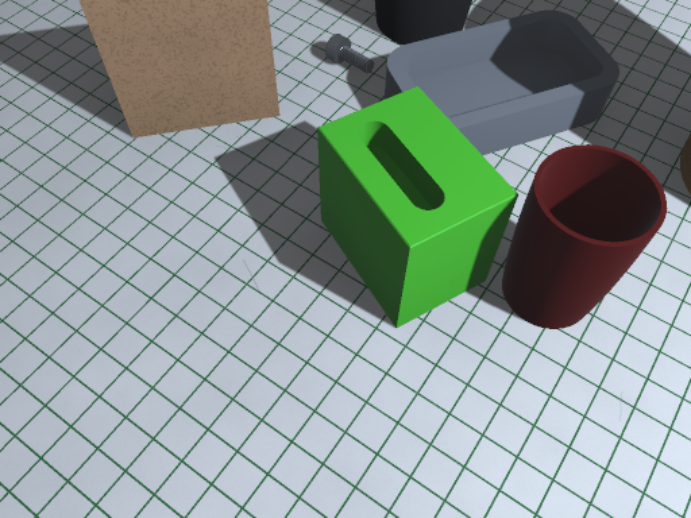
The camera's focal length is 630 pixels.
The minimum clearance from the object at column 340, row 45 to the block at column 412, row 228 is 7.7 cm.
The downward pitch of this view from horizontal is 57°.
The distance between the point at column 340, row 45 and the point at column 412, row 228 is 17.4 cm.
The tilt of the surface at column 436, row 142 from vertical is 90°.
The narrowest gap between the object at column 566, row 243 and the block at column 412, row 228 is 0.4 cm.
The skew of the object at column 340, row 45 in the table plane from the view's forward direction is 50°.
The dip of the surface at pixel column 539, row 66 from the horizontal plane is 0°.
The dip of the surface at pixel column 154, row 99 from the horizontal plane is 90°.
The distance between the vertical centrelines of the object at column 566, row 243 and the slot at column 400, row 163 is 7.3 cm.
